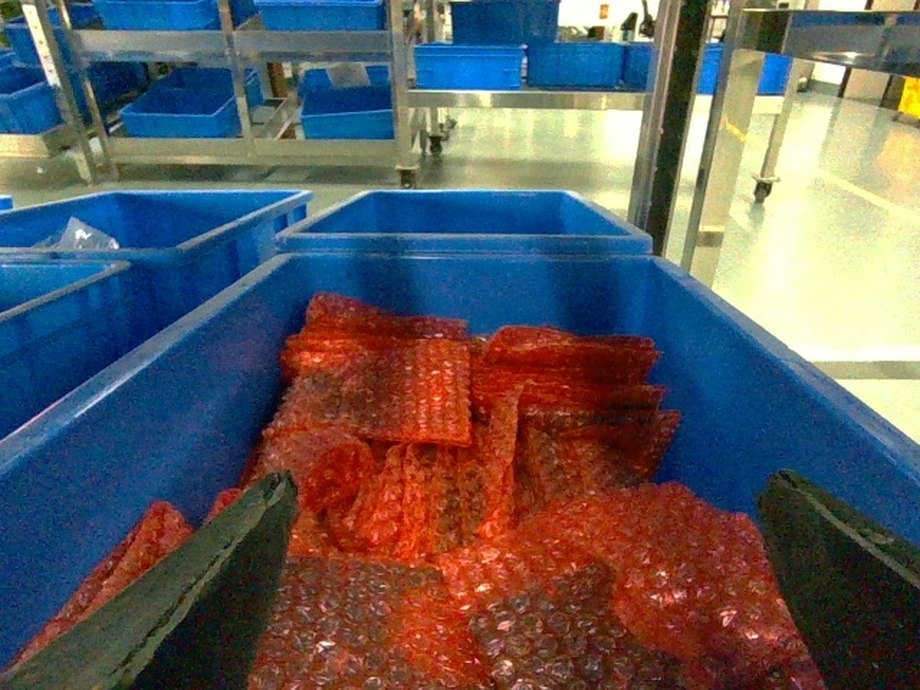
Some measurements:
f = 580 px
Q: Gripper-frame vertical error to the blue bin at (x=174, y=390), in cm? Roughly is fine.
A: In the gripper's own frame, the vertical correction needed to align with the blue bin at (x=174, y=390) is 10 cm down.
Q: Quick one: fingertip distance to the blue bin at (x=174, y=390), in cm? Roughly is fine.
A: The fingertips are 26 cm from the blue bin at (x=174, y=390).
